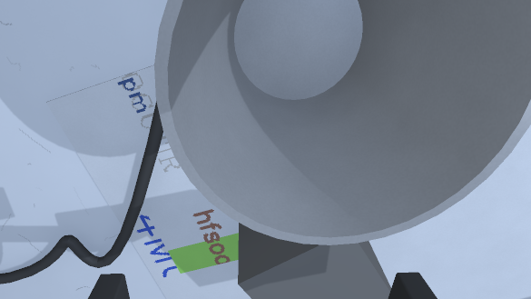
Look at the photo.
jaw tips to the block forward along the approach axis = 24 mm
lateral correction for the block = right
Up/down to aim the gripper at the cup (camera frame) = up
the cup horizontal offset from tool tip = 43 mm to the right
